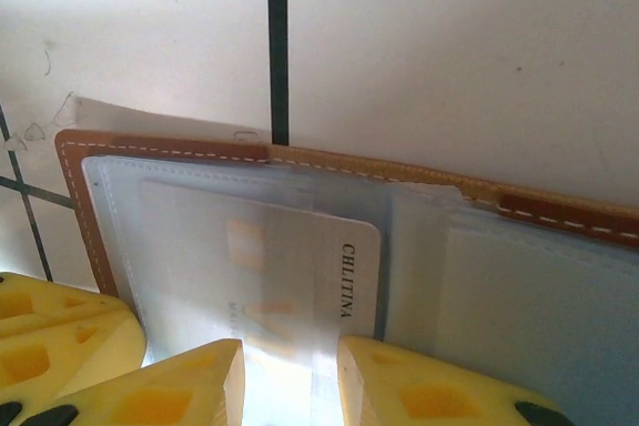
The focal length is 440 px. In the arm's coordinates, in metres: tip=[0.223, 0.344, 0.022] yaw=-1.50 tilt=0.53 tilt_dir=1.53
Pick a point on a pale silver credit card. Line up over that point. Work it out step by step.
Pale silver credit card: pixel (275, 277)
Spot straight below the gripper: (300, 351)
Error right in the picture ≈ -0.006 m
Error up in the picture ≈ 0.017 m
Picture right, in the arm's axes = (cos(yaw), sin(yaw)) = (cos(-1.50), sin(-1.50)) = (0.071, -0.997)
Picture up, in the arm's axes = (-sin(yaw), cos(yaw)) = (0.997, 0.071)
Move = error right * picture right + error up * picture up = -0.006 * (0.071, -0.997) + 0.017 * (0.997, 0.071) = (0.017, 0.007) m
New position = tip + move = (0.223, 0.344) + (0.017, 0.007) = (0.240, 0.351) m
Distance to move = sqrt(0.017^2 + 0.007^2) = 0.018 m
Lined up already (within 0.02 m)? 0.018 < 0.02, so yes
